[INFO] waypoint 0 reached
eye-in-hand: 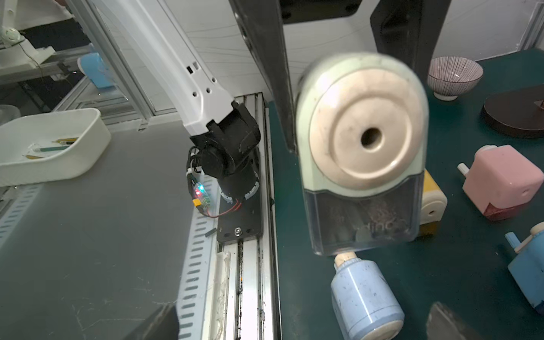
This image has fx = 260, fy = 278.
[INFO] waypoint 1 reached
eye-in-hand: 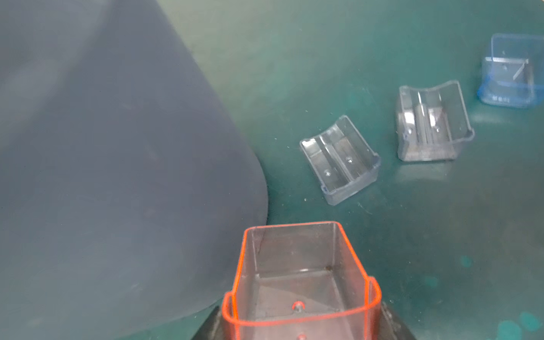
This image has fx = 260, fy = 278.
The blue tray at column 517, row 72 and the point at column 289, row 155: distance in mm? 244mm
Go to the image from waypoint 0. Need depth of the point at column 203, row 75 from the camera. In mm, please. 342mm
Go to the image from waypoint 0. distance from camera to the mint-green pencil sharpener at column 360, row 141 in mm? 91mm
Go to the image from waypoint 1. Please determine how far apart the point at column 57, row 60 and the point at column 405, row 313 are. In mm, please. 250mm
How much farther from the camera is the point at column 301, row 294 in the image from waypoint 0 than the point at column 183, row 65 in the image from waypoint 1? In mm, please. 208mm
